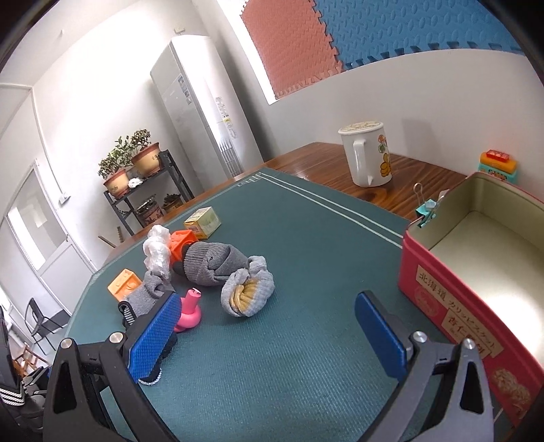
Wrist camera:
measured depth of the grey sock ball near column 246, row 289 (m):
0.20
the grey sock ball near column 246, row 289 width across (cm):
6
